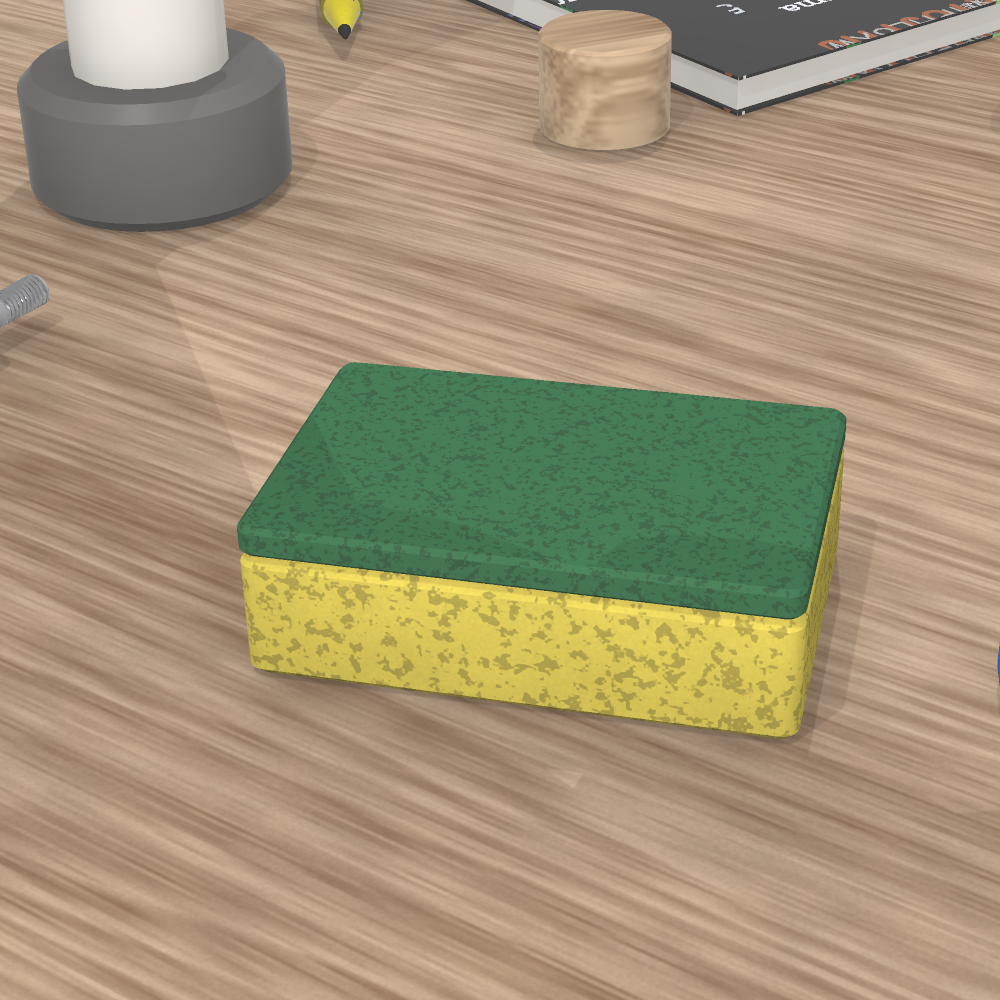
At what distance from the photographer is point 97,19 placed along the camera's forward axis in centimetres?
54.1

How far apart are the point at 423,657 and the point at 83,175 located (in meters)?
0.226

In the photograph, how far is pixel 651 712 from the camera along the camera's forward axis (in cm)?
36.9

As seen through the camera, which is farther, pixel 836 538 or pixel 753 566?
pixel 836 538

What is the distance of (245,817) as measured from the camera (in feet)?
1.159

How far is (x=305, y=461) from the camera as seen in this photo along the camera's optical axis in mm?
390

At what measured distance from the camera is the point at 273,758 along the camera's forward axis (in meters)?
0.367

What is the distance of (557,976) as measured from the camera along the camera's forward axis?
0.320m

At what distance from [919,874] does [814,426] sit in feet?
0.309

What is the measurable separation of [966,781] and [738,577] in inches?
2.03

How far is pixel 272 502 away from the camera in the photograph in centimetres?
37.8

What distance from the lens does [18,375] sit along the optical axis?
49.0cm

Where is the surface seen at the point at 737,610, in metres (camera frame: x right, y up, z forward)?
(0.039, -0.018, 0.354)

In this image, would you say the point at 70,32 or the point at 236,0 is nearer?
the point at 70,32

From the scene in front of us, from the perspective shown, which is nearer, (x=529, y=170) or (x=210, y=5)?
(x=210, y=5)

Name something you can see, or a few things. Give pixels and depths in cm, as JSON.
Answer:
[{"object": "cylinder", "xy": [604, 80], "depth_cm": 58.5}]

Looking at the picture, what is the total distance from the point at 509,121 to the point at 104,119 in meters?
0.130

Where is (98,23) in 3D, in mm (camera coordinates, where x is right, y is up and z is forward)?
(-102, 121, 541)
